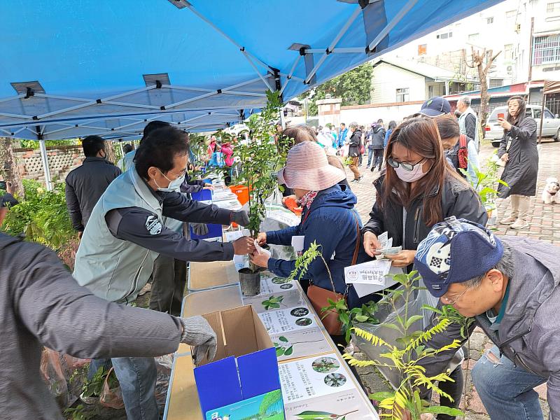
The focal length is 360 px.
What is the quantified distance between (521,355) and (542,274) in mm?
258

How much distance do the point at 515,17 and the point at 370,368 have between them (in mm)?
41680

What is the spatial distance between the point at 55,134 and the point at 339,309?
678 cm

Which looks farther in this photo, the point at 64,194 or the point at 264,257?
the point at 64,194

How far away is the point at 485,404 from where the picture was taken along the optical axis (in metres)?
1.52

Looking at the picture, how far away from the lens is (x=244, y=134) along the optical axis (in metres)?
2.21

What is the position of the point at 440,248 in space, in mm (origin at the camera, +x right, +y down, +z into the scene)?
(443, 107, 999)

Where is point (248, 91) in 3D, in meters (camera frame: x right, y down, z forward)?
(-0.35, -1.34, 4.09)

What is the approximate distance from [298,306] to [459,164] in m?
2.67

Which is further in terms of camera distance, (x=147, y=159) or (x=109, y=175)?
(x=109, y=175)

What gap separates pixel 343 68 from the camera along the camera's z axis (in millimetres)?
2709

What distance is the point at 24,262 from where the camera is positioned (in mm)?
887

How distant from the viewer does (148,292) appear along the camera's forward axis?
425 cm

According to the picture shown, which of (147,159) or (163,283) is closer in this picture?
(147,159)

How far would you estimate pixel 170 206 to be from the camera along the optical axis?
2508 mm

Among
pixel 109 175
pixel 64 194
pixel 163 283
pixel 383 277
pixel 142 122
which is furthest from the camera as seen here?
pixel 142 122

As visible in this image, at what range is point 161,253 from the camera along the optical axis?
1.83 metres

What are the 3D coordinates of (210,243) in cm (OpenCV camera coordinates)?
(-38, 19, 198)

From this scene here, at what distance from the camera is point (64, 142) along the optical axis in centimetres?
1775

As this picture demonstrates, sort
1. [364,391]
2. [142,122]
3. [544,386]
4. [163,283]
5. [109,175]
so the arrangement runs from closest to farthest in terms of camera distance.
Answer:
[364,391], [544,386], [163,283], [109,175], [142,122]

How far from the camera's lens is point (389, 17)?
1.81m

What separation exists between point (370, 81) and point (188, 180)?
28765 millimetres

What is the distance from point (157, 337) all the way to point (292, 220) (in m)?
1.43
